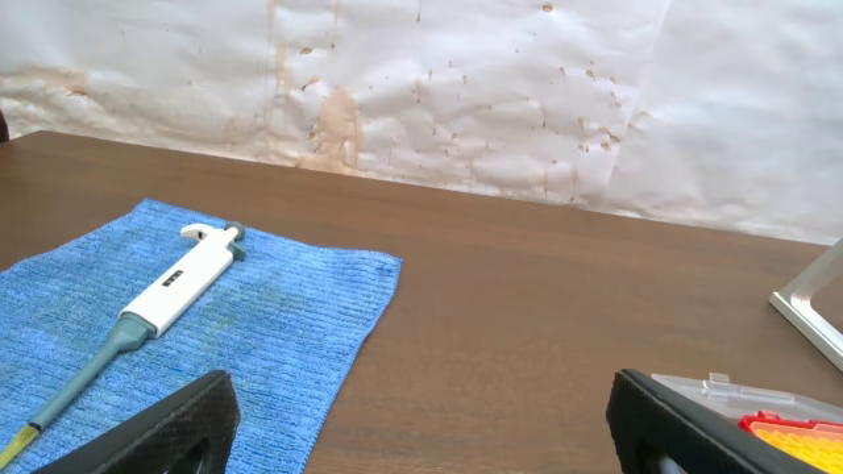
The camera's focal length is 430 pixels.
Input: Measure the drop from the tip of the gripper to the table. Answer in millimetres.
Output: Roughly 168 mm
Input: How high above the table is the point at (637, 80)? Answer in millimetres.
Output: Roughly 181 mm
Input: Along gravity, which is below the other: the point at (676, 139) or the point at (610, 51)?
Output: The point at (676, 139)
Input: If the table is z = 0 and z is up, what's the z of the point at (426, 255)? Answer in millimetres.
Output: Roughly 0 mm
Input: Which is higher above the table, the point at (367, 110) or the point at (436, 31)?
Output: The point at (436, 31)
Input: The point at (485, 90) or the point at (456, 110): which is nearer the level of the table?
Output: The point at (456, 110)
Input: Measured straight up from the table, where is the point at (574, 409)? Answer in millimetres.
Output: Roughly 0 mm
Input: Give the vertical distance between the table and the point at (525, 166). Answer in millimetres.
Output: Roughly 50 mm
